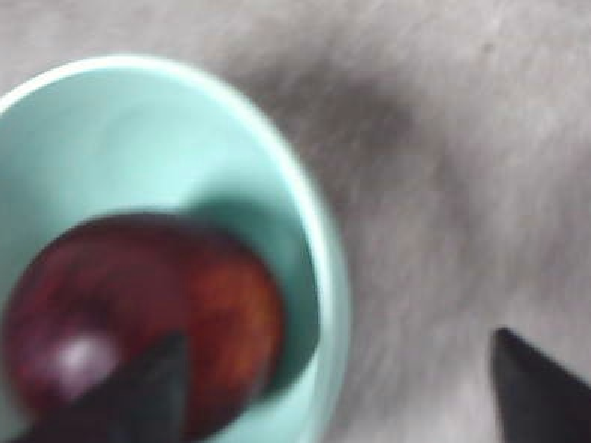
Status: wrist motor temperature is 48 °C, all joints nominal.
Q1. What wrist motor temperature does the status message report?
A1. The reported wrist motor temperature is 48 °C.

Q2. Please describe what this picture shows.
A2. A dark red, rounded, fruit-like object rests inside a pale green bowl on a greyish surface, with dark gripper fingers visible at the bottom edge.

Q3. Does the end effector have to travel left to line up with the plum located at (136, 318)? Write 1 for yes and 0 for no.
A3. 1

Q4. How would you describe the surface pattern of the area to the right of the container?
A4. Mottled, with uneven darker patches

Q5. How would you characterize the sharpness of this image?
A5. Blurry and out of focus

